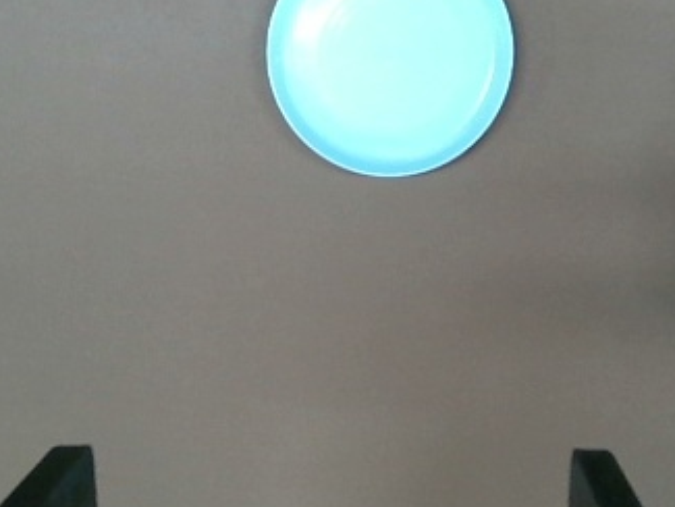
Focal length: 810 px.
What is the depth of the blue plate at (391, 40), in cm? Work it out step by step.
Physical span ≈ 18.4 cm
Edge pixels: (268, 51), (511, 51)
Span in the image = 511 − 268 = 243 px
Distance from the camera = focal length × physical span / span in the image = 810 × 18.4 / 243 = 61.3 cm
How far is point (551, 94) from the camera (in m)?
0.620
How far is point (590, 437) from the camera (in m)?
0.658
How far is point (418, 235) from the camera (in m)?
0.641
